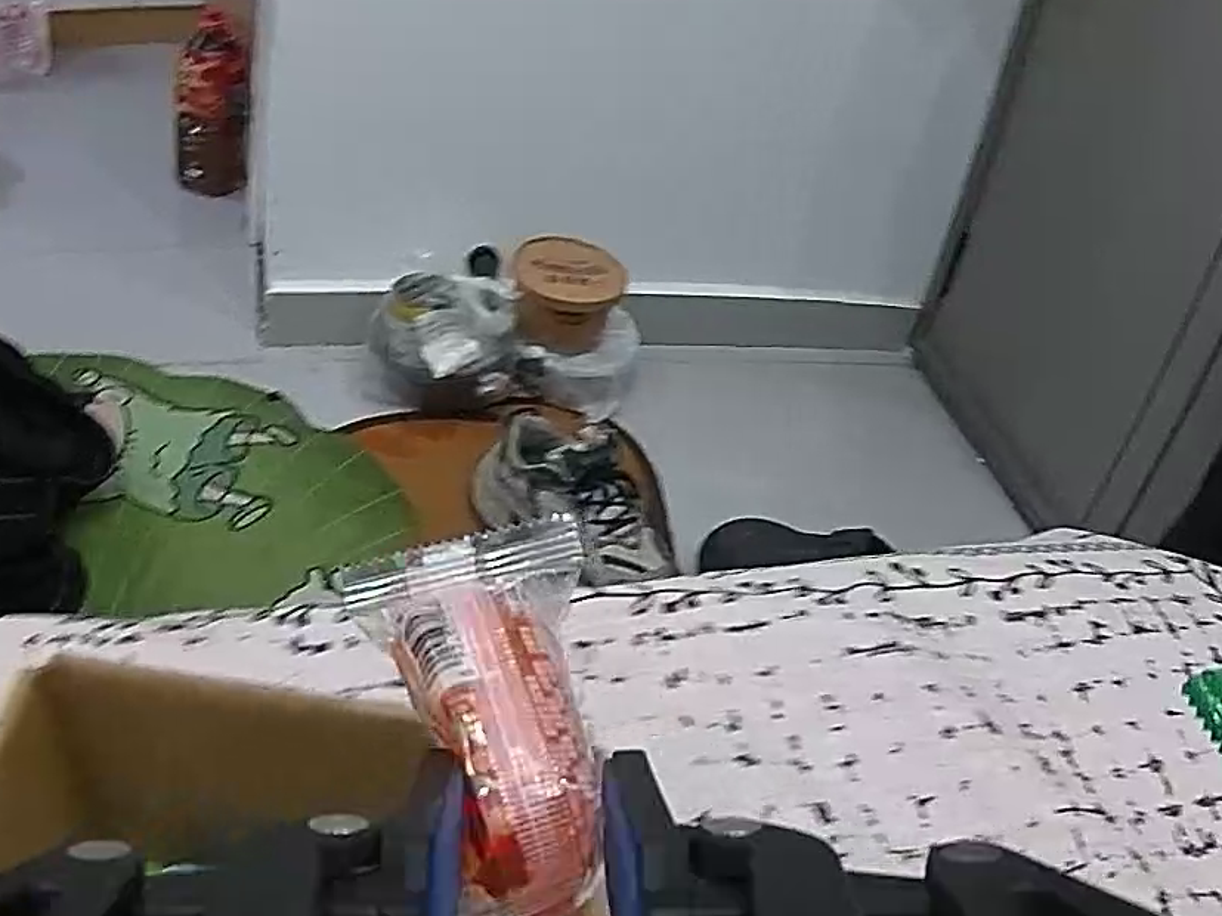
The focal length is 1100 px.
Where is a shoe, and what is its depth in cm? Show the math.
Location: (534, 472)
Opposite edges: (492, 445), (659, 539)
Span in pixels = √((659 - 492)² + (539 - 445)²) = 192 px
Real span ≈ 19.2 cm
Depth = focal length · real span / span in pixels = 1100 · 19.2 / 192 = 110.0 cm
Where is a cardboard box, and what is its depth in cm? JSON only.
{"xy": [173, 766], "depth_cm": 28.4}
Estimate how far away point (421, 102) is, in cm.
122.0
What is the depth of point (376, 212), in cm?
130.5
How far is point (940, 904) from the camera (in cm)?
8.9
